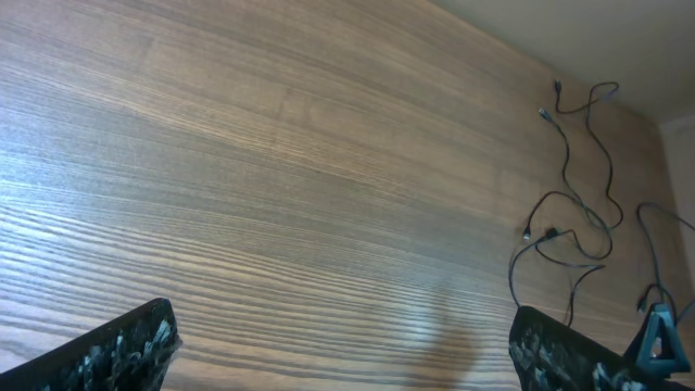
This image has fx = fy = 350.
how much further is pixel 553,106 than pixel 333,130 from the cam
Tell me briefly.

by 236 millimetres

Where along the depth axis is pixel 383,66, counting from the camera? Tell me briefly.

Looks like 545 millimetres.

From where the camera stands, is pixel 341,239 or pixel 529,164 closer? Tell me briefly.

Pixel 341,239 sits closer.

